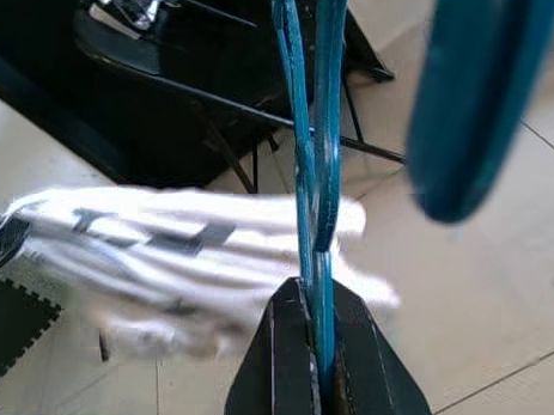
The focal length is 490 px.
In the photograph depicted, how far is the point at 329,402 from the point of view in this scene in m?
0.07

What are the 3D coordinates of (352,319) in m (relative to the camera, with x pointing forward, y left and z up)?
(0.081, -0.013, -0.019)

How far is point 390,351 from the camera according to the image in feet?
0.26

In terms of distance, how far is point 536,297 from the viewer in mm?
852

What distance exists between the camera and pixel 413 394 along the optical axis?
7.4 centimetres

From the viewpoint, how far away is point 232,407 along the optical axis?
0.240 ft

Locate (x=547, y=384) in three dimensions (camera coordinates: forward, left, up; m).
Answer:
(0.783, -0.442, -0.290)

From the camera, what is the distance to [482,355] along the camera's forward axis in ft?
2.78

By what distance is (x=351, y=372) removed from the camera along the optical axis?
0.07 m

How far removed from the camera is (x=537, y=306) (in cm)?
84.4

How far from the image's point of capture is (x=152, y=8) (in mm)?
1217
